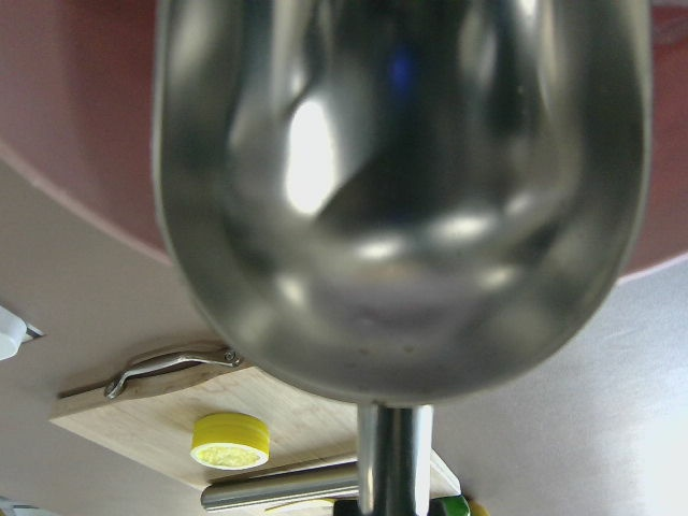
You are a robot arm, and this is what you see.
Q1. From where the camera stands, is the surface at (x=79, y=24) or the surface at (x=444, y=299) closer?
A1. The surface at (x=444, y=299), by the look of it.

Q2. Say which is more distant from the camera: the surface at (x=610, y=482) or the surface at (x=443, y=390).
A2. The surface at (x=610, y=482) is the farther one.

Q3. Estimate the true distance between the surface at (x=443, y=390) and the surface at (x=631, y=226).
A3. I'd say 2in.

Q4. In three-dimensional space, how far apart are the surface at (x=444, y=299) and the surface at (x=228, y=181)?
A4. Somewhere around 2in.

